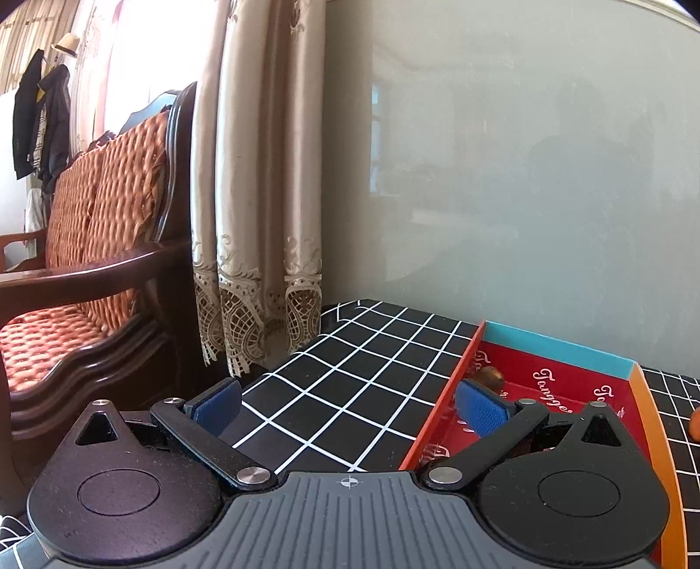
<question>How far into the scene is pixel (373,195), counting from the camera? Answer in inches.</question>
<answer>approximately 19.3 inches</answer>
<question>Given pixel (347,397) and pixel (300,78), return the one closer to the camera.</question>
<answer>pixel (347,397)</answer>
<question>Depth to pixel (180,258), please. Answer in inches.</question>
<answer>approximately 20.2 inches</answer>
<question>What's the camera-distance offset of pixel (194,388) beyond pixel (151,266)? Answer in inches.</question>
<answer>approximately 5.8 inches</answer>
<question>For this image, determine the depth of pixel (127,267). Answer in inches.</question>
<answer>approximately 16.5 inches</answer>
